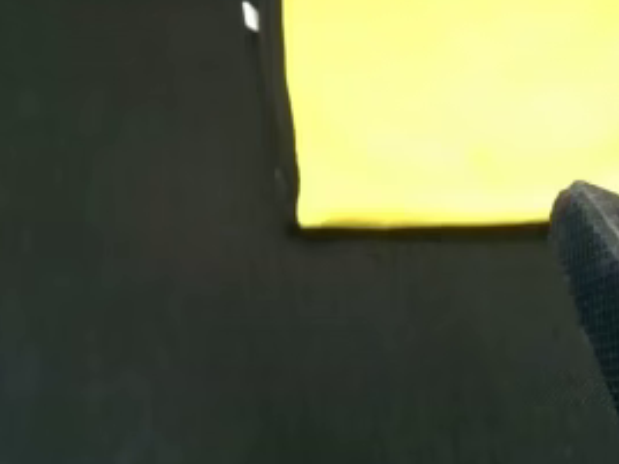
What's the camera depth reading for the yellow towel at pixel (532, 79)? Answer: 0.484 m
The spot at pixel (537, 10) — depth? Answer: 0.533 m
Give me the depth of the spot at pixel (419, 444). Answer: 0.328 m
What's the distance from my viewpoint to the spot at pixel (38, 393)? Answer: 0.323 m
